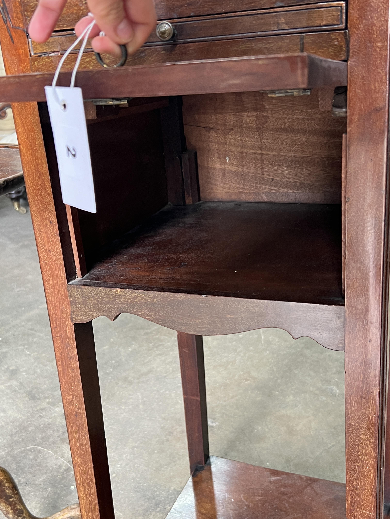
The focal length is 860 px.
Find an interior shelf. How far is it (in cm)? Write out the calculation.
Location: (230, 251)
Edge pixels: (72, 283), (340, 249)
Size in pixels = sqrt((340 - 72)**2 + (283 - 249)**2) = 270 px
Actual size ~ 27.9 cm
Distance from the camera = focal length * actual size / size in pixels = 860 * 27.9 / 270 = 88.9 cm
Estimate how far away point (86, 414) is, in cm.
90.8
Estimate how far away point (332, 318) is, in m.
0.76
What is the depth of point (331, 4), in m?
0.72
